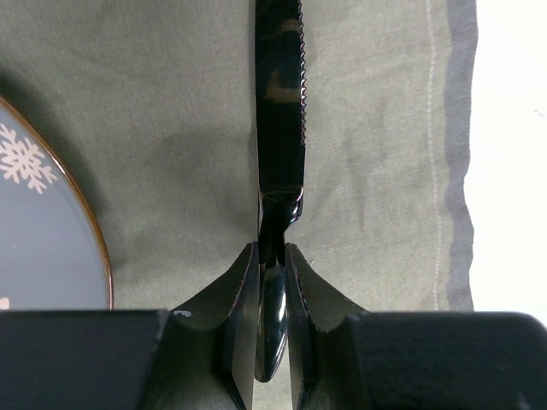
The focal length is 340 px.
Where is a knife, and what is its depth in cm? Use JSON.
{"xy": [279, 72], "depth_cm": 12.2}
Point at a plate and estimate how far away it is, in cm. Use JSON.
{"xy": [54, 255], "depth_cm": 13.6}
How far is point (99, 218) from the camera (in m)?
0.14
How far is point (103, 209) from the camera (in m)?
0.14
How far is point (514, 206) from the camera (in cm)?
18.3
